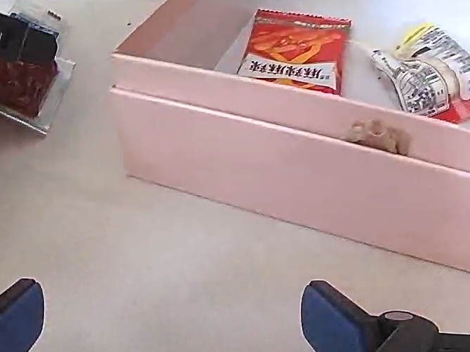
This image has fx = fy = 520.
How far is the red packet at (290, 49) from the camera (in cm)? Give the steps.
Real size: about 5.8 cm
Opposite edges: (246, 43), (343, 57)
Size in the image = sqrt((343 - 246)^2 + (57 - 43)^2) = 98 px
Distance = focal length * real size / size in the image = 520 * 5.8 / 98 = 30.8 cm
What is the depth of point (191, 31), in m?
0.265
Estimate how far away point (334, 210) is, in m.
0.199
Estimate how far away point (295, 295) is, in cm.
19.3
